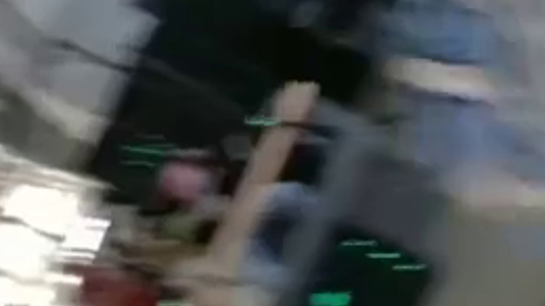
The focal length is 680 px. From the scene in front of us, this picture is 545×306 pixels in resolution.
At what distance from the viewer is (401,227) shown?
10.976ft

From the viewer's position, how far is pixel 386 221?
132.38 inches

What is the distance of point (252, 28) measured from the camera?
14.448ft

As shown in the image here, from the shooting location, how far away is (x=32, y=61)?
13.880 feet

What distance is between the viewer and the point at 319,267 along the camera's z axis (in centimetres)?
290.0

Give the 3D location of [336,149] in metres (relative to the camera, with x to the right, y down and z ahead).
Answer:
(0.317, -0.011, 3.296)

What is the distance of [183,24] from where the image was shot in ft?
14.335

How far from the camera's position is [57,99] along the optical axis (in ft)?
13.878

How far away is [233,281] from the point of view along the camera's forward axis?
3.153 meters

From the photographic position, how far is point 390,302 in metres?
2.869
